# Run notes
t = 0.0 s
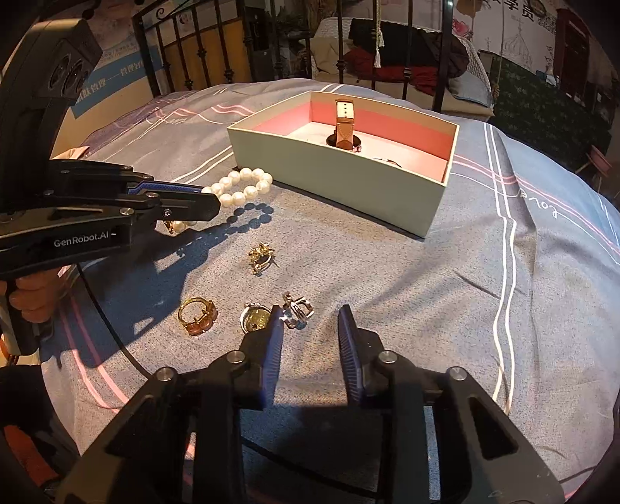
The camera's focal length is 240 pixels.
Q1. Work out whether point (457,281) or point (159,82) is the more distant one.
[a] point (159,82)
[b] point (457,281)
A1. [a] point (159,82)

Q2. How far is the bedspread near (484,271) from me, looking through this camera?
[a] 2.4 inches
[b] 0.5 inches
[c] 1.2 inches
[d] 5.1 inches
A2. [d] 5.1 inches

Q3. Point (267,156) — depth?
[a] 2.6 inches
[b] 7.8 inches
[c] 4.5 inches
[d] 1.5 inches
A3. [b] 7.8 inches

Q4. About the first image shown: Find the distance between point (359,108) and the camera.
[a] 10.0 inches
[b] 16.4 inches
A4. [a] 10.0 inches

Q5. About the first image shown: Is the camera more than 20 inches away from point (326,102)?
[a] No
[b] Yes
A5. [a] No

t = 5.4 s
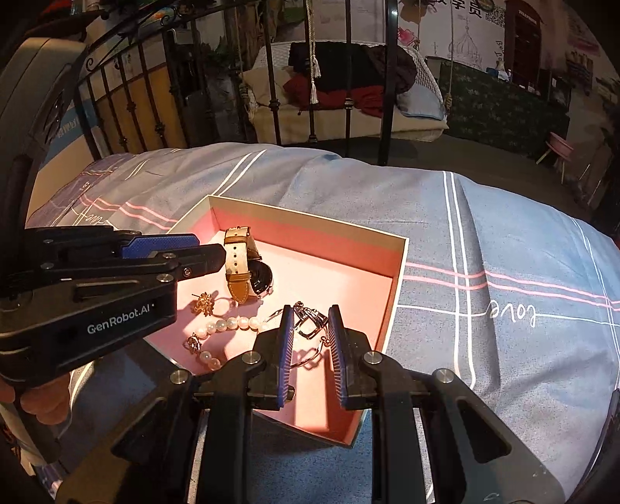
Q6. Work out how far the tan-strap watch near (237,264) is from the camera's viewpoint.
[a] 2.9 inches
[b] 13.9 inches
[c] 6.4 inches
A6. [c] 6.4 inches

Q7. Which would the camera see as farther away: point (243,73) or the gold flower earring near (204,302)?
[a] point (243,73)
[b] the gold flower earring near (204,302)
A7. [a] point (243,73)

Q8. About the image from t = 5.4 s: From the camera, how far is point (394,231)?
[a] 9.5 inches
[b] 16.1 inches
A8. [a] 9.5 inches

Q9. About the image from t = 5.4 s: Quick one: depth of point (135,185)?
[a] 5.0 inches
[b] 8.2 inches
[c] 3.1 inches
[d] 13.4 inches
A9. [d] 13.4 inches

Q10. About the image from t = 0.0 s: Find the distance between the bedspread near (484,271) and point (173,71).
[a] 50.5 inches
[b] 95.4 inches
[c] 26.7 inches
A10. [a] 50.5 inches

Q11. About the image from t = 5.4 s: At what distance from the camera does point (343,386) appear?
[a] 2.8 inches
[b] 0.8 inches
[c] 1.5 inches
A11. [a] 2.8 inches

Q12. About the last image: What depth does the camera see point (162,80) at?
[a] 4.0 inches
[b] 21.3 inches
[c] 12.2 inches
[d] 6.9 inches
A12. [b] 21.3 inches

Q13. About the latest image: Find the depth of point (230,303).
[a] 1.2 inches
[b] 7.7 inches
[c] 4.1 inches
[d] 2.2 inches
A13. [b] 7.7 inches

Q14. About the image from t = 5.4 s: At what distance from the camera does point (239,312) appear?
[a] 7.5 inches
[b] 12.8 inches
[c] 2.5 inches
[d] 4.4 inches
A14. [a] 7.5 inches

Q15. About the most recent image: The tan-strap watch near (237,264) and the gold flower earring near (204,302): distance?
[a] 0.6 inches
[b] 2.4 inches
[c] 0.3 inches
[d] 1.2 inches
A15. [b] 2.4 inches

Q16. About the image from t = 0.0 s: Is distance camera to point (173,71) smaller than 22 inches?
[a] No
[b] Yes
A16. [a] No

